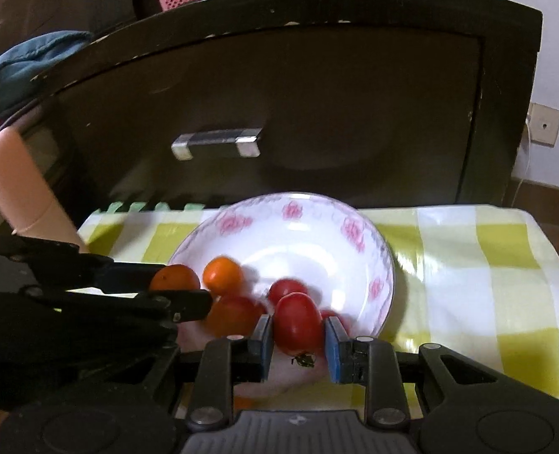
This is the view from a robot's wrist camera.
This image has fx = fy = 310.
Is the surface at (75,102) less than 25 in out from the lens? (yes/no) Yes.
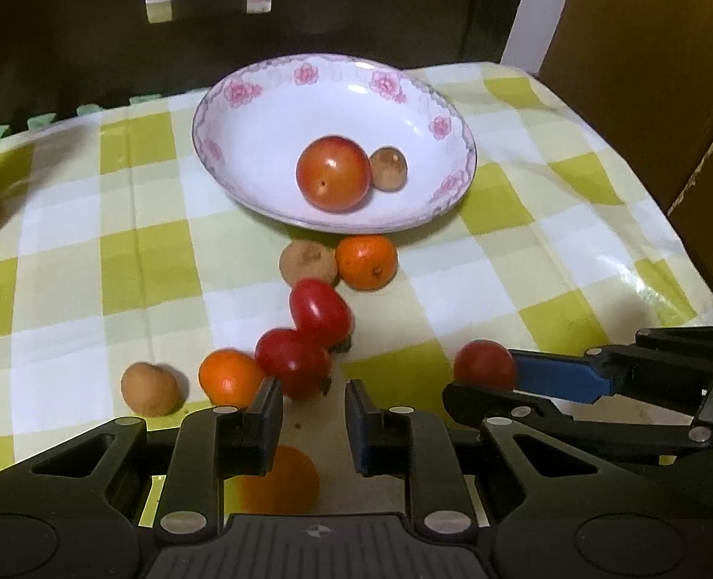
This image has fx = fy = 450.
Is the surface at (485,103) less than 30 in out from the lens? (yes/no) Yes.
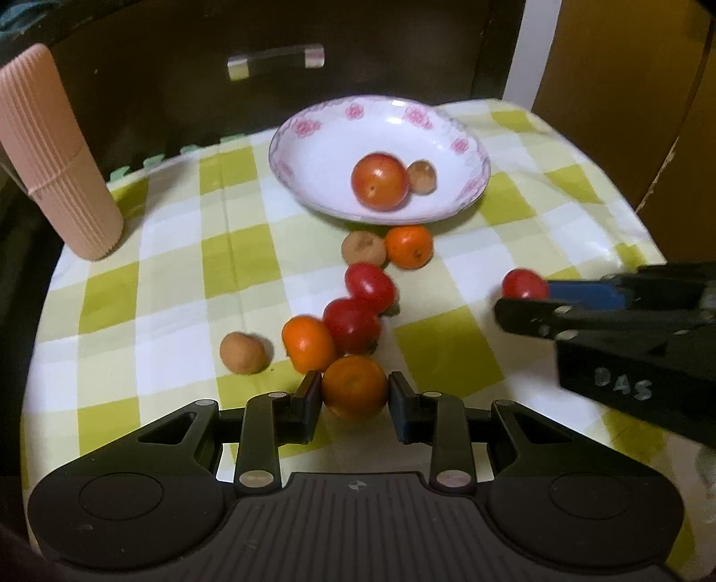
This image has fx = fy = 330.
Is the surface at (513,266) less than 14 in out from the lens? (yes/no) Yes.
